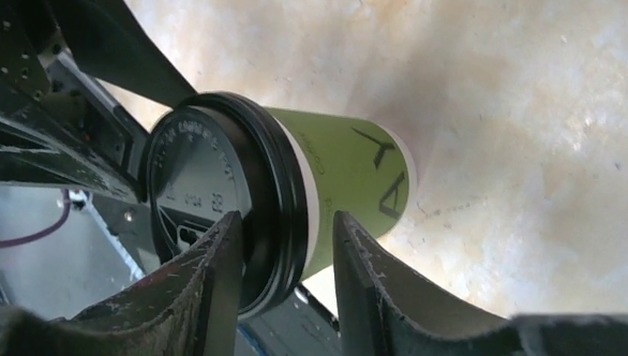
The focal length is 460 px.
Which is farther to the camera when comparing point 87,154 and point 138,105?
point 138,105

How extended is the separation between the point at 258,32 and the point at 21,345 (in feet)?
0.97

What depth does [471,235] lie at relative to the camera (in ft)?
0.75

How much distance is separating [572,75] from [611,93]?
1.6 cm

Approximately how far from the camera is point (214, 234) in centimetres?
11.9

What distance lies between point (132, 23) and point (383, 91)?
0.13 meters

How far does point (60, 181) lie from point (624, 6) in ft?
0.78

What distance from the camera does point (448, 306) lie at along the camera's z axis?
0.08 m

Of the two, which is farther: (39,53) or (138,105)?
(138,105)

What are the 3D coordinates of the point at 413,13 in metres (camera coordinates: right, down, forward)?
(0.050, -0.084, 0.233)

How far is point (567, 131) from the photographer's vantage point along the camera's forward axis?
19.5 cm

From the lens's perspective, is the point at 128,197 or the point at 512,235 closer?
the point at 128,197

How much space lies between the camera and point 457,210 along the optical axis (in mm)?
231

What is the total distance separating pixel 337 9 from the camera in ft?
0.86

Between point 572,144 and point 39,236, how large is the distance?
0.45 m

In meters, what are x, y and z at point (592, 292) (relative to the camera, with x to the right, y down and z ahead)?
(0.115, 0.047, 0.197)

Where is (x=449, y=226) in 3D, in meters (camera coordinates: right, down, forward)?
(0.067, 0.024, 0.234)

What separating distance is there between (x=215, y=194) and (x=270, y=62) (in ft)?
0.53

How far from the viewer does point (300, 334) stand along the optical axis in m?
0.31

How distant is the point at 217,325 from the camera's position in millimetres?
96

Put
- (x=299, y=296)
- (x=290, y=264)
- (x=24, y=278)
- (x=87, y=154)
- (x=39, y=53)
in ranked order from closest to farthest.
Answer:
1. (x=290, y=264)
2. (x=87, y=154)
3. (x=39, y=53)
4. (x=299, y=296)
5. (x=24, y=278)

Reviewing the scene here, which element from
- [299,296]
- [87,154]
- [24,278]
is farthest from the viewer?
[24,278]

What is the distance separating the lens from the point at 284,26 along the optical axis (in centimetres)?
29.0
